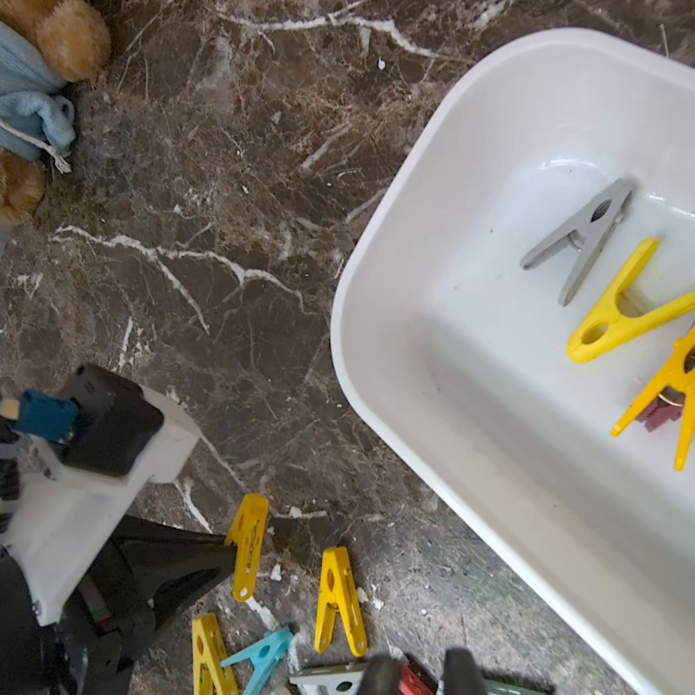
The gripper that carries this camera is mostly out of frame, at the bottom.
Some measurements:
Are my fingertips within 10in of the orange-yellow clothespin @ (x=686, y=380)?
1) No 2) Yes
2)

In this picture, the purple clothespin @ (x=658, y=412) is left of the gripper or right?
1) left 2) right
2)

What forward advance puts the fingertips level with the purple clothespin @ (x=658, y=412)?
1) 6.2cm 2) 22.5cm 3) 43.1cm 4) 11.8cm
4)

